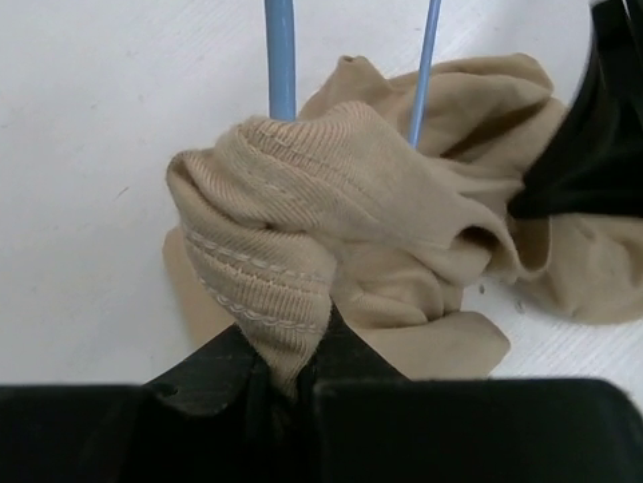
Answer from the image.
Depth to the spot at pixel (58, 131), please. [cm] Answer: Roughly 36.2 centimeters.
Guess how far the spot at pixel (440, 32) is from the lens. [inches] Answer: 14.6 inches, roughly.
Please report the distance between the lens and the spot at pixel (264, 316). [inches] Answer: Depth: 3.6 inches.
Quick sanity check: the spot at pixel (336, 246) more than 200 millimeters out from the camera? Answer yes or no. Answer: No
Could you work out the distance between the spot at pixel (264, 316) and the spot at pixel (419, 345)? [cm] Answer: About 19.4 centimeters, straight-line.
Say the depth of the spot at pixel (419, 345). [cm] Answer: Maybe 27.2 centimeters.
